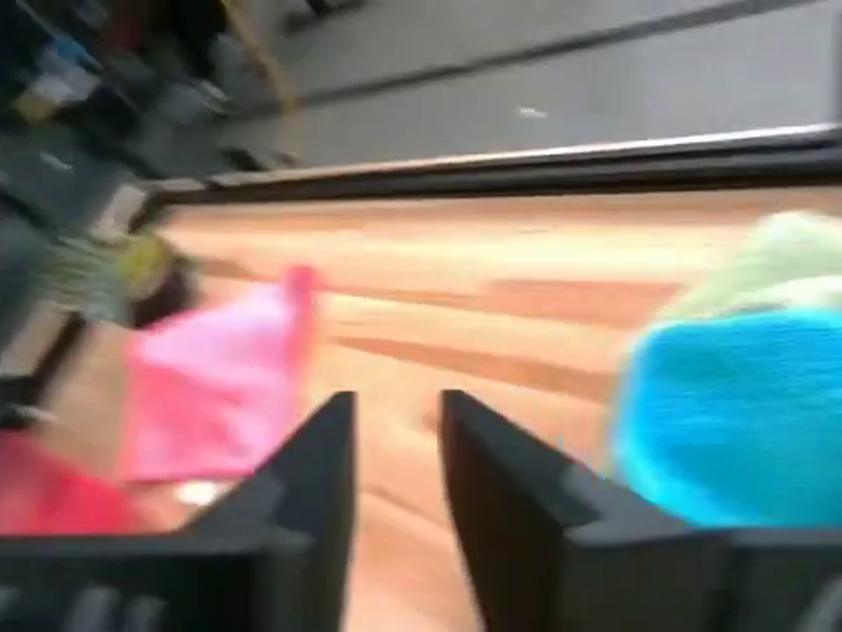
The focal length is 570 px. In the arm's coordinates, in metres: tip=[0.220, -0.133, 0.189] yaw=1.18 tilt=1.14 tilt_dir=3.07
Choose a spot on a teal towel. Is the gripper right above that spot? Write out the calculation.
Teal towel: pixel (756, 445)
Where the gripper would land: (638, 612)
Gap right in the picture ≈ 0.064 m
Gap up in the picture ≈ 0.042 m
Picture right, in the arm's axes = (cos(yaw), sin(yaw)) = (cos(1.18), sin(1.18)) = (0.381, 0.925)
Picture up, in the arm's axes = (-sin(yaw), cos(yaw)) = (-0.925, 0.381)
Move = gap right × picture right + gap up × picture up = 0.064 × (0.381, 0.925) + 0.042 × (-0.925, 0.381) = (-0.014, 0.075) m
Target = tip + move = (0.220, -0.133) + (-0.014, 0.075) = (0.206, -0.058) m
Length of the move = √((-0.014)² + 0.075²) = 0.076 m
Lined up (within 0.02 m)? 0.076 ≥ 0.02, so no
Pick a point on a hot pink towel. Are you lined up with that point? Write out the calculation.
Hot pink towel: pixel (220, 359)
Where the gripper would land: (638, 612)
Gap right in the picture ≈ -0.261 m
Gap up in the picture ≈ 0.215 m
Picture right, in the arm's axes = (cos(yaw), sin(yaw)) = (cos(1.18), sin(1.18)) = (0.381, 0.925)
Picture up, in the arm's axes = (-sin(yaw), cos(yaw)) = (-0.925, 0.381)
Move = gap right × picture right + gap up × picture up = -0.261 × (0.381, 0.925) + 0.215 × (-0.925, 0.381) = (-0.298, -0.160) m
Target = tip + move = (0.220, -0.133) + (-0.298, -0.160) = (-0.078, -0.293) m
Length of the move = √((-0.298)² + (-0.160)²) = 0.338 m
Lined up (within 0.02 m)? 0.338 ≥ 0.02, so no
